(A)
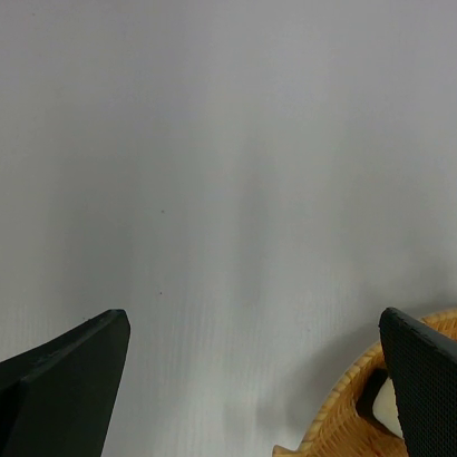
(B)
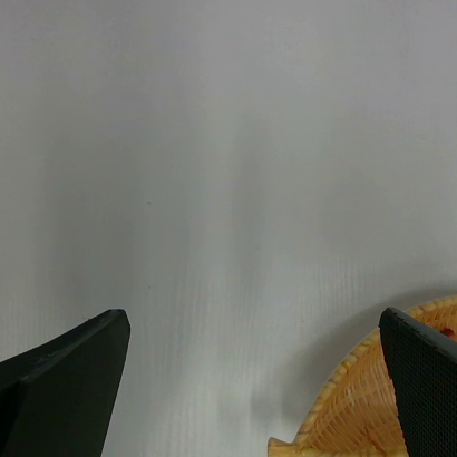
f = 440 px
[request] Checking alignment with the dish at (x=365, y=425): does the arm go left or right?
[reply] Right
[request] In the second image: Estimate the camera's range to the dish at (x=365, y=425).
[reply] About 324 mm
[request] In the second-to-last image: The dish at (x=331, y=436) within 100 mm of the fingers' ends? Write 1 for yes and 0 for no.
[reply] 0
